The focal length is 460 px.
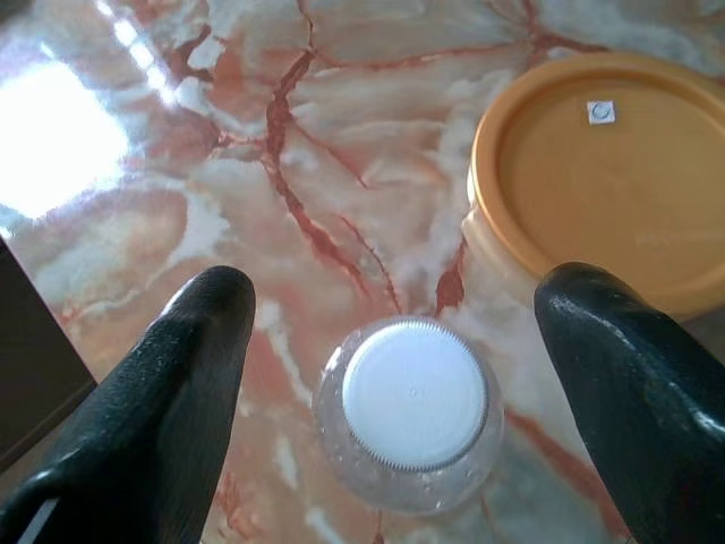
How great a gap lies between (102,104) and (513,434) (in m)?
0.325

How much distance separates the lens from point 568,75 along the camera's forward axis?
0.690 ft

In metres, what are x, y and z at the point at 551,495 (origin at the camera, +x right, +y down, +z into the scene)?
(0.081, 0.098, 0.199)

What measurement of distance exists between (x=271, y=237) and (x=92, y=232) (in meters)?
0.110

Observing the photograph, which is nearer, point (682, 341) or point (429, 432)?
point (682, 341)

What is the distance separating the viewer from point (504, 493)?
20.1 cm

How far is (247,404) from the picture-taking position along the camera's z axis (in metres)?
0.225

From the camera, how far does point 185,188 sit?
276 millimetres

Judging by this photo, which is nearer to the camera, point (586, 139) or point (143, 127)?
point (586, 139)

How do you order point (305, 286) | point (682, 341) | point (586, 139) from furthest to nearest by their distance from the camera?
1. point (305, 286)
2. point (586, 139)
3. point (682, 341)

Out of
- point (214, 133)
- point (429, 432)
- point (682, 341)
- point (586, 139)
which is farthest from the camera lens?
point (214, 133)

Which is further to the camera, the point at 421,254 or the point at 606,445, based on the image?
the point at 421,254

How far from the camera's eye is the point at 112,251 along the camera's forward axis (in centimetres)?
26.5

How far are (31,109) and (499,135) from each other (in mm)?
315

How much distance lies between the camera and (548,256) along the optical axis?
179 millimetres

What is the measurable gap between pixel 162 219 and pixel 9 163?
0.404 feet

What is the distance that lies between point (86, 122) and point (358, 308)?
8.96 inches

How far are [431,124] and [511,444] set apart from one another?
0.184 m

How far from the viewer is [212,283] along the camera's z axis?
0.304 ft

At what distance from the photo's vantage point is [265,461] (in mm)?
214

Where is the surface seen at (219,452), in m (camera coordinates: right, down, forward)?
(-0.025, 0.031, 0.079)

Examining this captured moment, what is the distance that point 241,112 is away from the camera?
0.294m

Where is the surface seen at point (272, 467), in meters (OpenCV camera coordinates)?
(-0.044, 0.092, 0.213)
